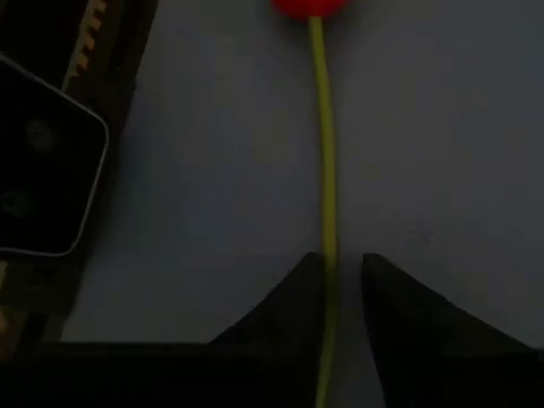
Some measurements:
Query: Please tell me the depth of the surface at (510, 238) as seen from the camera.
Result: The camera is 92mm from the surface at (510, 238).
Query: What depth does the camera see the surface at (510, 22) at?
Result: The depth is 102mm.
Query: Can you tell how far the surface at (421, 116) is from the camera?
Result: Approximately 101mm.
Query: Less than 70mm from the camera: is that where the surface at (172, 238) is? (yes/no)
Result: no
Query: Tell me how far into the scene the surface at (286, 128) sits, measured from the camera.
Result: Around 107mm.
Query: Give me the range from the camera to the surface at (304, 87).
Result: Depth: 109mm.
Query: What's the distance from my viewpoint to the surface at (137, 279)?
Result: Estimated at 108mm.
